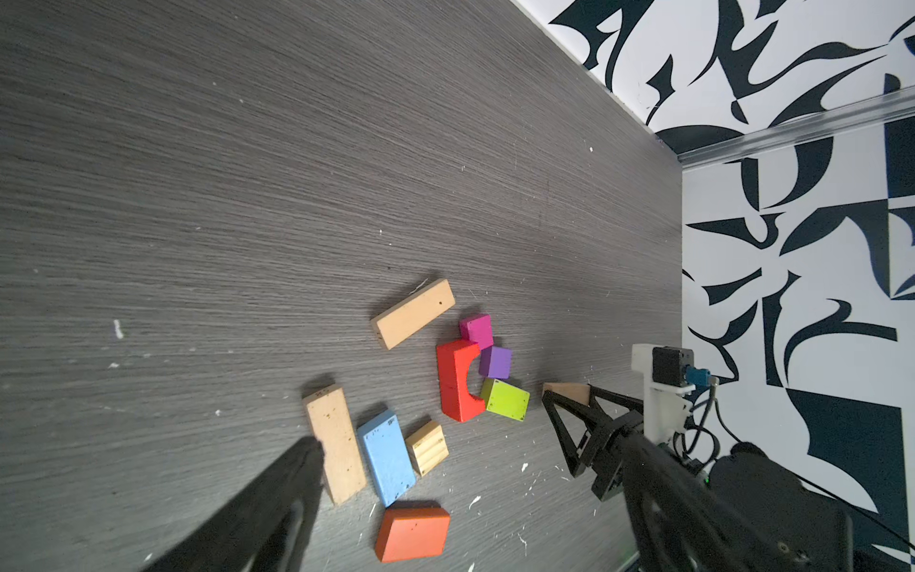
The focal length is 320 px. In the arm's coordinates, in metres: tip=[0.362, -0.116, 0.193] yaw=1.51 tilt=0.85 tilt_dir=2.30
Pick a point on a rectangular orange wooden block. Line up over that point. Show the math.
Rectangular orange wooden block: at (414, 529)
Spot straight below the gripper: (310, 369)
Error right in the image ≈ 0.083 m
Error up in the image ≈ -0.130 m
Image right, in the arm's axes = (cos(yaw), sin(yaw)) = (cos(1.51), sin(1.51)) = (0.061, 0.998)
Image up, in the arm's axes = (-sin(yaw), cos(yaw)) = (-0.998, 0.061)
Move = error right × image right + error up × image up = 0.083 × (0.061, 0.998) + (-0.130) × (-0.998, 0.061) = (0.135, 0.075) m
Target = tip + move = (0.362, -0.116) + (0.135, 0.075) = (0.497, -0.041) m
Distance to move = √(0.135² + 0.075²) = 0.154 m
Lined up already (within 0.02 m)? 0.154 ≥ 0.02, so no
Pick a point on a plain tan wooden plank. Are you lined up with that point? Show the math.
Plain tan wooden plank: at (325, 403)
Spot straight below the gripper: (310, 369)
Error right in the image ≈ 0.008 m
Error up in the image ≈ -0.023 m
Image right, in the arm's axes = (cos(yaw), sin(yaw)) = (cos(1.51), sin(1.51)) = (0.061, 0.998)
Image up, in the arm's axes = (-sin(yaw), cos(yaw)) = (-0.998, 0.061)
Move = error right × image right + error up × image up = 0.008 × (0.061, 0.998) + (-0.023) × (-0.998, 0.061) = (0.023, 0.007) m
Target = tip + move = (0.362, -0.116) + (0.023, 0.007) = (0.385, -0.109) m
Distance to move = √(0.023² + 0.007²) = 0.024 m
Lined up (within 0.02 m)? 0.024 ≥ 0.02, so no
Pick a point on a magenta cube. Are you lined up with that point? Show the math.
Magenta cube: at (478, 324)
Spot straight below the gripper: (310, 369)
Error right in the image ≈ 0.149 m
Error up in the image ≈ 0.025 m
Image right, in the arm's axes = (cos(yaw), sin(yaw)) = (cos(1.51), sin(1.51)) = (0.061, 0.998)
Image up, in the arm's axes = (-sin(yaw), cos(yaw)) = (-0.998, 0.061)
Move = error right × image right + error up × image up = 0.149 × (0.061, 0.998) + 0.025 × (-0.998, 0.061) = (-0.016, 0.150) m
Target = tip + move = (0.362, -0.116) + (-0.016, 0.150) = (0.346, 0.034) m
Distance to move = √((-0.016)² + 0.150²) = 0.151 m
Lined up (within 0.02 m)? 0.151 ≥ 0.02, so no
